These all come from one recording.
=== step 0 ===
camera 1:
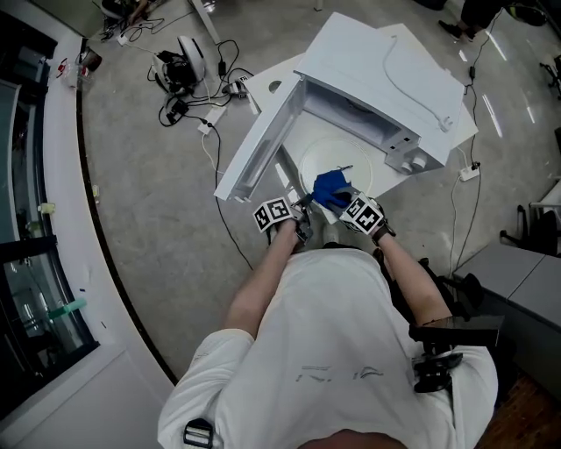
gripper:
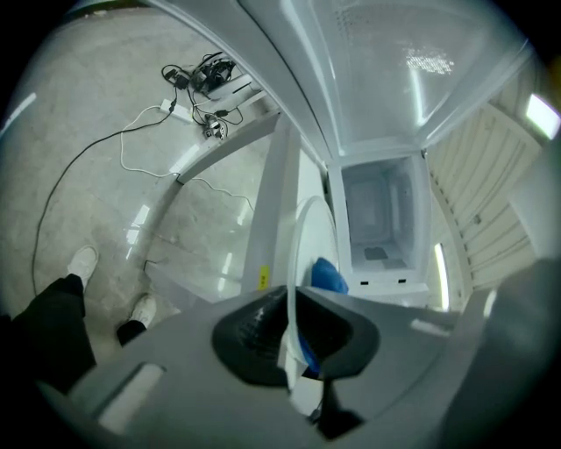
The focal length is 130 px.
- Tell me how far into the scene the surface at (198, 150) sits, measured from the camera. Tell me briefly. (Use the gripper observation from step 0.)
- The camera sees the surface at (198, 150) at a depth of 70.1 centimeters.
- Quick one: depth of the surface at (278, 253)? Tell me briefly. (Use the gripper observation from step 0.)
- The estimated depth of the surface at (278, 253) from the camera is 13.6 centimeters.
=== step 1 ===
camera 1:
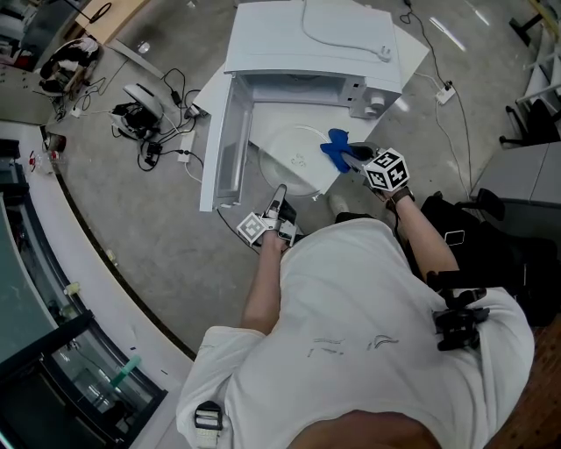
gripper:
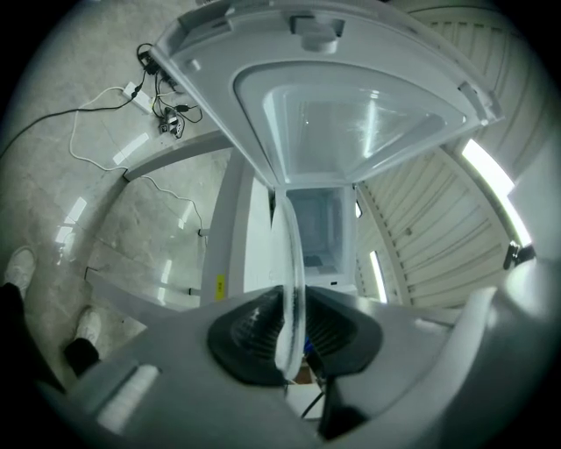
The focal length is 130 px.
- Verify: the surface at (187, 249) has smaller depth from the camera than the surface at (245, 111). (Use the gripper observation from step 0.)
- Yes.
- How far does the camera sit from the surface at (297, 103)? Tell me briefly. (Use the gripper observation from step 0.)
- From where the picture was taken, the surface at (297, 103) is about 9.3 centimeters away.
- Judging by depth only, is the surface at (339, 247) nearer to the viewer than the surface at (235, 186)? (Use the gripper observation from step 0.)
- Yes.
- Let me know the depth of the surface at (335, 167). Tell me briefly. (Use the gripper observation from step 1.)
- The surface at (335, 167) sits 24.4 centimeters from the camera.
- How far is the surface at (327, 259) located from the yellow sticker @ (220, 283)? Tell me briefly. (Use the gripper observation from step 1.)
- Measured point to point, the surface at (327, 259) and the yellow sticker @ (220, 283) are 45.4 centimeters apart.
